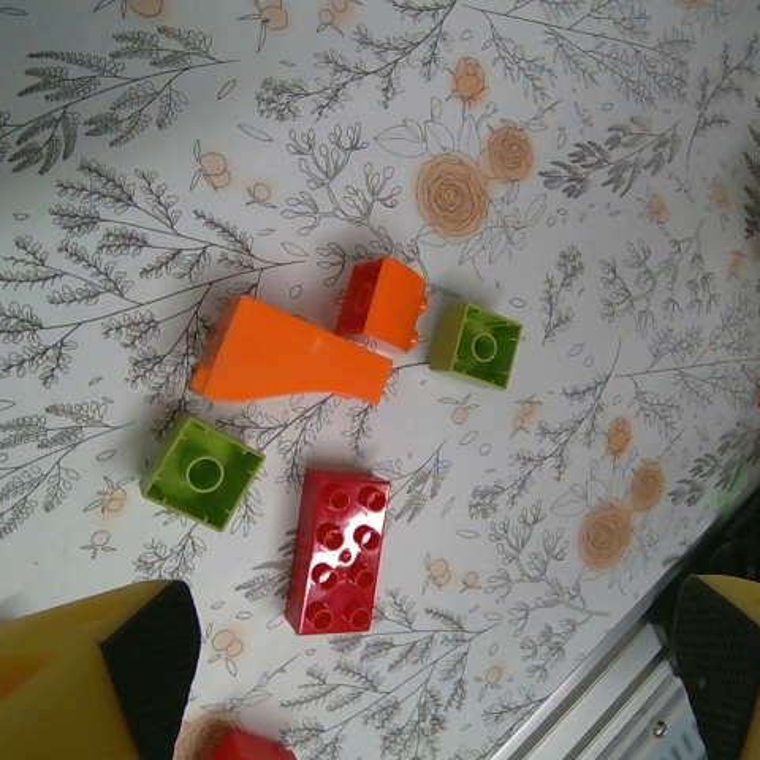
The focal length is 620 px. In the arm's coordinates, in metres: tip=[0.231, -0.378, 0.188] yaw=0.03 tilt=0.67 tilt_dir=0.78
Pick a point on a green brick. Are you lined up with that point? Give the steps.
Green brick: at (201, 474)
Spot straight below the gripper: (227, 472)
Error right in the picture ≈ -0.009 m
Error up in the picture ≈ -0.001 m
Picture right, in the arm's axes = (cos(yaw), sin(yaw)) = (cos(0.03), sin(0.03)) = (1.000, 0.030)
Picture up, in the arm's axes = (-sin(yaw), cos(yaw)) = (-0.030, 1.000)
Move = error right * picture right + error up * picture up = -0.009 * (1.000, 0.030) + (-0.001) * (-0.030, 1.000) = (-0.009, -0.001) m
Goal = tip + move = (0.231, -0.378) + (-0.009, -0.001) = (0.222, -0.379) m
Distance to move = sqrt((-0.009)^2 + (-0.001)^2) = 0.009 m
Lined up (within 0.02 m)? 0.009 < 0.02, so yes
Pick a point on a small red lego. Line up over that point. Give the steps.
Small red lego: at (339, 539)
Spot straight below the gripper: (227, 472)
Error right in the picture ≈ 0.043 m
Error up in the picture ≈ -0.031 m
Picture right, in the arm's axes = (cos(yaw), sin(yaw)) = (cos(0.03), sin(0.03)) = (1.000, 0.030)
Picture up, in the arm's axes = (-sin(yaw), cos(yaw)) = (-0.030, 1.000)
Move = error right * picture right + error up * picture up = 0.043 * (1.000, 0.030) + (-0.031) * (-0.030, 1.000) = (0.044, -0.030) m
Goal = tip + move = (0.231, -0.378) + (0.044, -0.030) = (0.275, -0.408) m
Distance to move = sqrt(0.044^2 + (-0.030)^2) = 0.053 m
Lined up before moving (within 0.02 m)? 0.053 >= 0.02, so no
